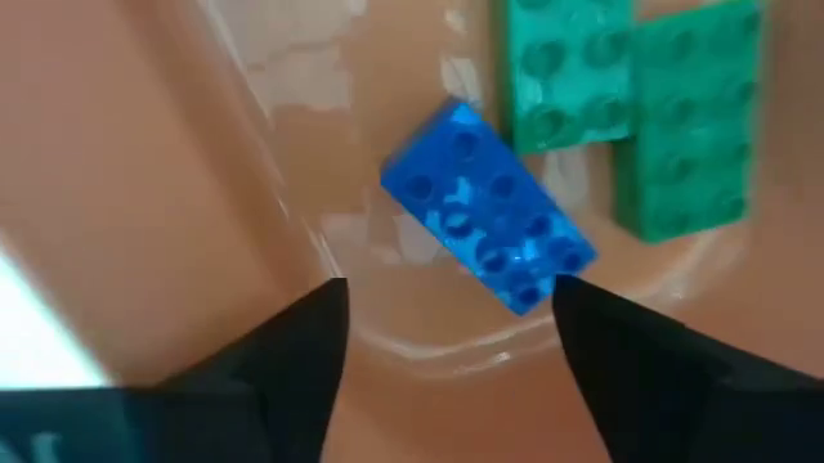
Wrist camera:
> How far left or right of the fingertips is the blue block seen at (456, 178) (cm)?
0.3 cm to the right
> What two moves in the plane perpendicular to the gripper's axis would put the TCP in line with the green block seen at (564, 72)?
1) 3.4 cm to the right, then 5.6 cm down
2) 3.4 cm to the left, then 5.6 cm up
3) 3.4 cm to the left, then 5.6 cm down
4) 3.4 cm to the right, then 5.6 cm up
4) 3.4 cm to the right, then 5.6 cm up
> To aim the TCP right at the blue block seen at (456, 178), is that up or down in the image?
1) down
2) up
2) up
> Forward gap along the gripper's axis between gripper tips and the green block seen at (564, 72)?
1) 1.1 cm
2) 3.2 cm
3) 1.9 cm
2) 3.2 cm
